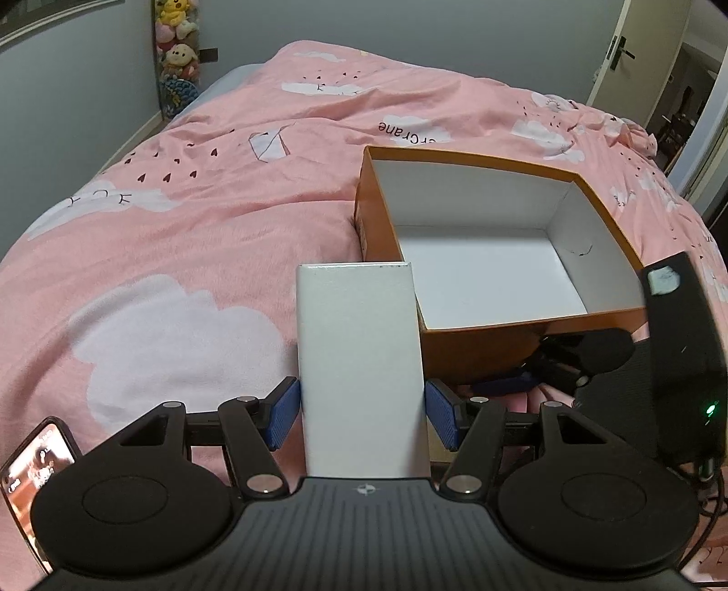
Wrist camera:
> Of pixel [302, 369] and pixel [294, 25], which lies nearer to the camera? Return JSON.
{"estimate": "pixel [302, 369]"}
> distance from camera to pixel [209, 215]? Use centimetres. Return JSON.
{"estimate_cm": 29.2}
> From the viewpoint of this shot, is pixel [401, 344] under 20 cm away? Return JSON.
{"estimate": true}
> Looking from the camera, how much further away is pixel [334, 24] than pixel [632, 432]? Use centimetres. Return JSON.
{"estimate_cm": 124.2}
